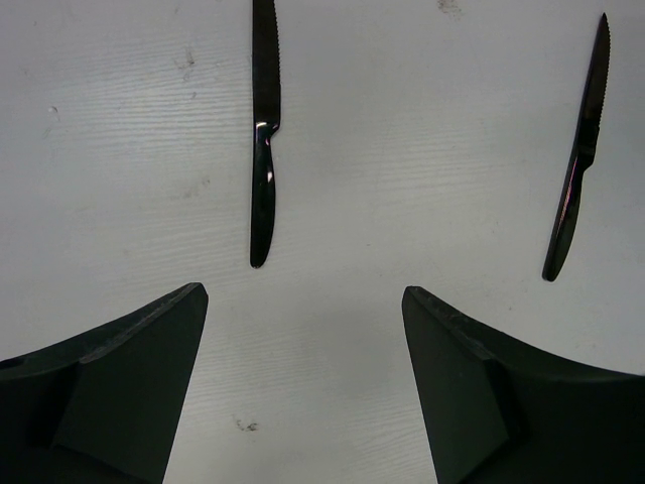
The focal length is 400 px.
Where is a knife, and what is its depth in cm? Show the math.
Position in the image: (583, 153)
Edge pixels: (553, 280), (609, 34)
Apparent size = √((609 − 553)² + (280 − 34)²) = 252 px
Real size ≈ 20.2 cm
Distance from the camera = focal length × real size / apparent size = 400 × 20.2 / 252 = 32.1 cm
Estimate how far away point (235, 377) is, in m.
0.30
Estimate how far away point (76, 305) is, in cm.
27.5
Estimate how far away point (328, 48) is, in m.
0.28
